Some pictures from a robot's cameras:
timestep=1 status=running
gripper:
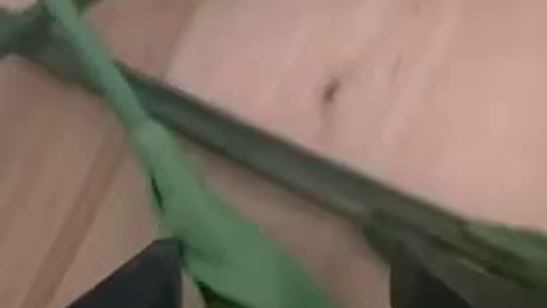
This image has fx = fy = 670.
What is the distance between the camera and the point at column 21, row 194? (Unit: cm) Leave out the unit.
11.8
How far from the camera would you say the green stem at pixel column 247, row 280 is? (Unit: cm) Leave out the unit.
11.2
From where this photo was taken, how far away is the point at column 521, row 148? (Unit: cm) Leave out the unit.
13.3
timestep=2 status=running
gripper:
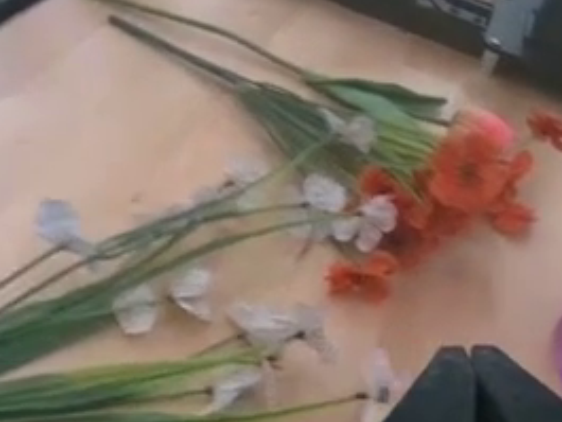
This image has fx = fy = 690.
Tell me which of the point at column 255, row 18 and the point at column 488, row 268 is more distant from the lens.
point at column 255, row 18
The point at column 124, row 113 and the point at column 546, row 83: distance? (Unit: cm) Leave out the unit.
32.9
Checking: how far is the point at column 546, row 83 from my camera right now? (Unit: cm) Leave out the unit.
54.3
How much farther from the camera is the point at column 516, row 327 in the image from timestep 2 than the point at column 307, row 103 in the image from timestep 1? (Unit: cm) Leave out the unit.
21.5
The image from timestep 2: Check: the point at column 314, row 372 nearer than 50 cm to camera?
yes
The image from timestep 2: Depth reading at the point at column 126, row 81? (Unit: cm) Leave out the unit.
44.6
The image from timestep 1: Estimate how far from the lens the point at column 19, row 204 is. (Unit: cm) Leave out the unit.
11.8
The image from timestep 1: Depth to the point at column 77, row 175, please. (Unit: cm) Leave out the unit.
12.0
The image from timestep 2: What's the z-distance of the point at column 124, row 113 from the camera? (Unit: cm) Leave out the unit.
42.2
